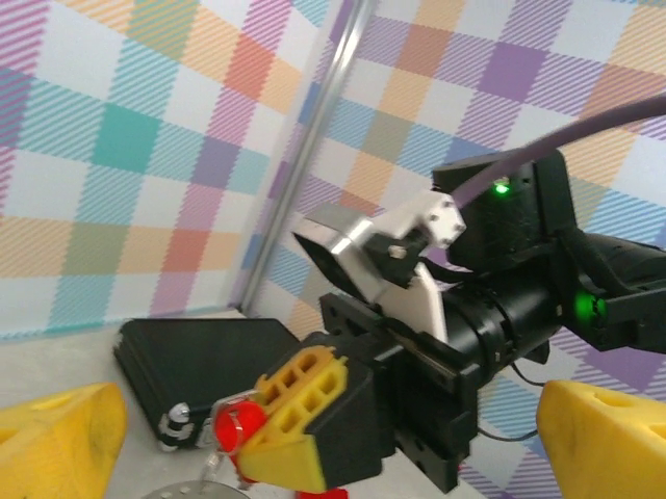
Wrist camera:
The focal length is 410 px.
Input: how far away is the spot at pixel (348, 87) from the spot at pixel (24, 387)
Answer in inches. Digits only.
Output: 29.9
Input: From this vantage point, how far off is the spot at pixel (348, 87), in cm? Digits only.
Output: 86.9
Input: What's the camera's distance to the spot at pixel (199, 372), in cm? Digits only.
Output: 53.7
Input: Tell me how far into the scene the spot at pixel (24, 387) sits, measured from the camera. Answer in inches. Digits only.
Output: 19.1
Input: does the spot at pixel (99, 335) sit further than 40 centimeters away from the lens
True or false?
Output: True.
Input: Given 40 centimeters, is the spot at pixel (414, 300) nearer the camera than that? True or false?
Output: True.
